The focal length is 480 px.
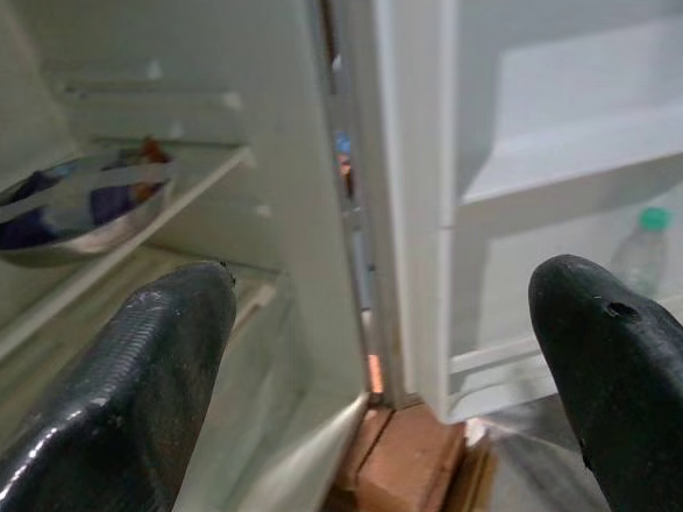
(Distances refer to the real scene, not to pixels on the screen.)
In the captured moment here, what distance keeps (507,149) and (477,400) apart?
1.079 feet

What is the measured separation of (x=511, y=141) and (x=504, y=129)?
16 mm

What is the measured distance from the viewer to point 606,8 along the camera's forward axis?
39.9 cm

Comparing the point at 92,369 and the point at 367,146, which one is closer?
the point at 92,369

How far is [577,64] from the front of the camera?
429mm

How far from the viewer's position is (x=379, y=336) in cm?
61.7

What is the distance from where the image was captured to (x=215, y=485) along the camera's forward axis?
1.747 ft

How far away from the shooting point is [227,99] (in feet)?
1.512

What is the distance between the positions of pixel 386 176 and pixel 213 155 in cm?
18.8

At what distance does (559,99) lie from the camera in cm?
44.6

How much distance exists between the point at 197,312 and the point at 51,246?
310 millimetres

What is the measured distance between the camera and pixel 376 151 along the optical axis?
44.1 cm

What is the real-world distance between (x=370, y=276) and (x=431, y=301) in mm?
89

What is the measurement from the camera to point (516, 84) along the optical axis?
1.408 ft

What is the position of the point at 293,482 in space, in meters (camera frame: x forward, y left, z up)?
(0.618, 0.062, -0.297)

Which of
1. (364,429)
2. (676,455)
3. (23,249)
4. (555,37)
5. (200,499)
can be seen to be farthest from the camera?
(364,429)

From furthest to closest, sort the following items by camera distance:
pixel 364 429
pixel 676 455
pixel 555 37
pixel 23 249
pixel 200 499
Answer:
pixel 364 429 > pixel 200 499 > pixel 555 37 > pixel 23 249 > pixel 676 455

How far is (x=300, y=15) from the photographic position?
1.262ft

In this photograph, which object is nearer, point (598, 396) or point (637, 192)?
point (598, 396)

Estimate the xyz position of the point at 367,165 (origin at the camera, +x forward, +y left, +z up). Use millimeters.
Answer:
(459, -25, 87)

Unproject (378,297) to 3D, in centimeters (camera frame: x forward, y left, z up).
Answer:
(56.8, -4.5, -5.0)

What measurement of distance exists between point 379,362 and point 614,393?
599 mm
